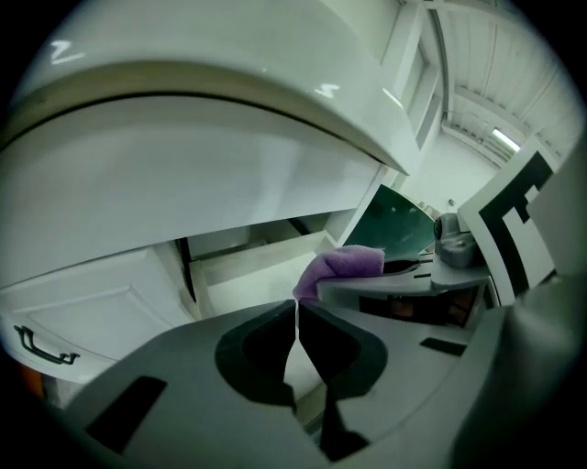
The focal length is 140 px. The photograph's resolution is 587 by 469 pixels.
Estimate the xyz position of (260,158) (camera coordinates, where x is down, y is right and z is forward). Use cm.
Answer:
(-4.9, -2.2, 8.3)

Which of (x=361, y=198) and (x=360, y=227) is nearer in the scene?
(x=361, y=198)

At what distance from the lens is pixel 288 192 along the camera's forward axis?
11.9 centimetres

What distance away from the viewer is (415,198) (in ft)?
8.80

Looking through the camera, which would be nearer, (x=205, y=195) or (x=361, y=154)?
(x=205, y=195)

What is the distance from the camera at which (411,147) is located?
0.14 meters

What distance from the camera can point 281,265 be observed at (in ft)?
0.83

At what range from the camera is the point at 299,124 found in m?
0.08

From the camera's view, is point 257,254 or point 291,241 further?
point 291,241

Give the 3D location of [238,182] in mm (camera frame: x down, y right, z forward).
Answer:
(-33, -36, 85)

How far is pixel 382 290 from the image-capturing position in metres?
0.07

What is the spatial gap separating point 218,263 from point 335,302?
14.5 centimetres

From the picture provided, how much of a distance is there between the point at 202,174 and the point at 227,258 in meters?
0.13

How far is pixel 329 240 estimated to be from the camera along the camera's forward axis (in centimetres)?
27.7

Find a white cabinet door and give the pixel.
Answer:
(92,310)

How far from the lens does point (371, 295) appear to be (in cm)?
7.9

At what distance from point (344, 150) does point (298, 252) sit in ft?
0.63

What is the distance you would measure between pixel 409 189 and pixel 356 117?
140.26 inches
